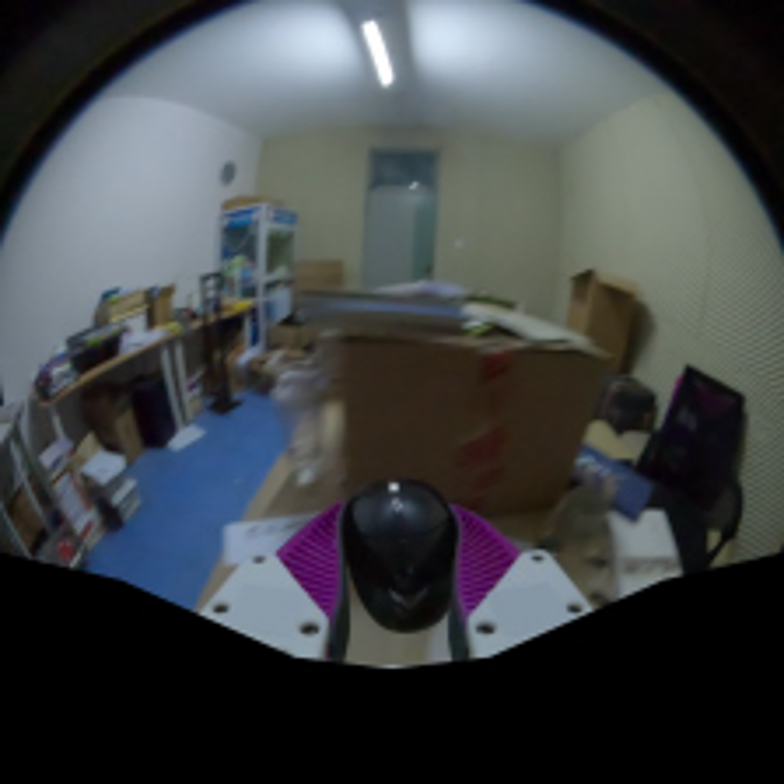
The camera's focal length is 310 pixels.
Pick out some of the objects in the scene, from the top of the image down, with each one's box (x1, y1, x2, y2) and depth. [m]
- large cardboard box: [294, 259, 343, 294]; 3.075 m
- large cardboard box: [567, 270, 637, 371]; 1.626 m
- large cardboard box: [147, 287, 175, 329]; 1.780 m
- large cardboard box: [266, 322, 318, 350]; 3.037 m
- large cardboard box: [340, 336, 606, 514]; 0.422 m
- clear plastic bottle: [273, 368, 326, 486]; 0.500 m
- white paper sheet: [168, 424, 206, 452]; 1.955 m
- clear plastic bottle: [539, 472, 616, 606]; 0.433 m
- white paper sheet: [224, 511, 318, 567]; 0.416 m

